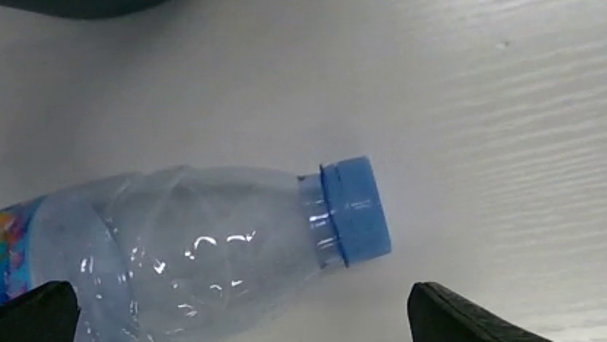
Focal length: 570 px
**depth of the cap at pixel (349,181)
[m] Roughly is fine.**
The depth is 0.17 m.

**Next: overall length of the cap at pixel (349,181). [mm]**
close to 32 mm

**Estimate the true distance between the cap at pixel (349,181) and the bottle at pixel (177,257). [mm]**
About 59 mm apart.

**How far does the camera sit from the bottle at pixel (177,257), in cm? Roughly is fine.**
It's roughly 18 cm from the lens.

